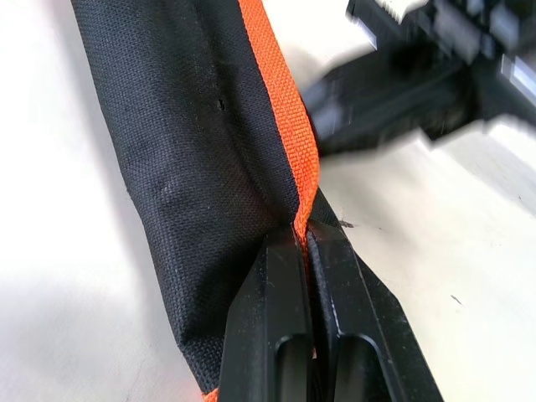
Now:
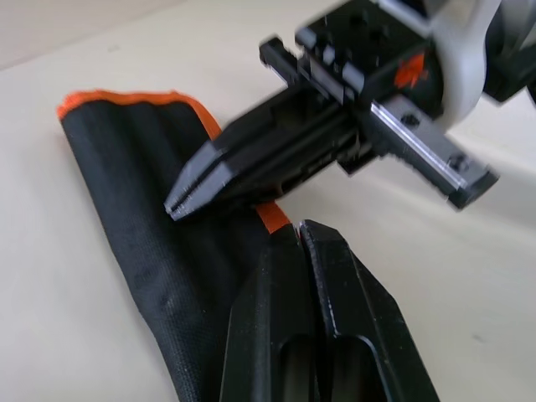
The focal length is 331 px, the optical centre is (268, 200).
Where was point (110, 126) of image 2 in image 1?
out of view
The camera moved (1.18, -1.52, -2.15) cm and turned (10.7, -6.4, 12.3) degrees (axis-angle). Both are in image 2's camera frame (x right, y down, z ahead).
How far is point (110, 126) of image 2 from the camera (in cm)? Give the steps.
Same point in image 1: out of view, so can't triangulate
Depth by eye ~ 14.5 cm
